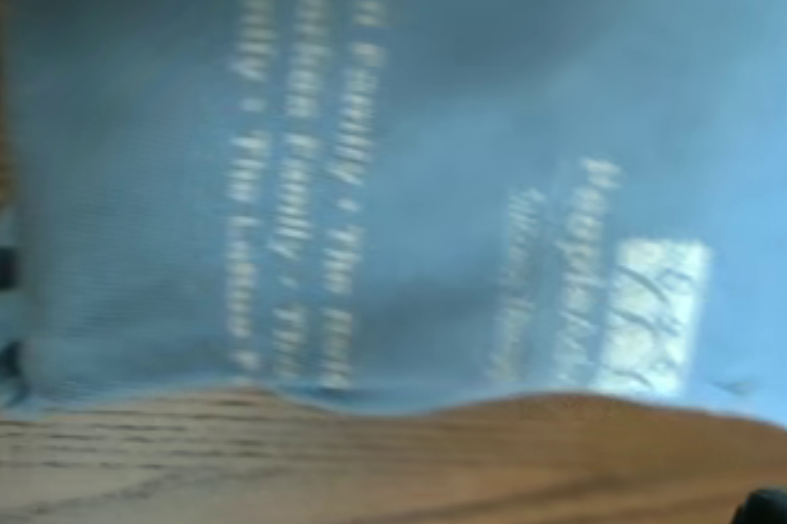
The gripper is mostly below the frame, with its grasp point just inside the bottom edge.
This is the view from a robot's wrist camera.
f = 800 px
Find the left/right offset of the light blue T-shirt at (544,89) relative to the tips of the gripper.
Right: 35mm
Would the light blue T-shirt remain out ahead of the end effector after it moves 100mm forward?
No
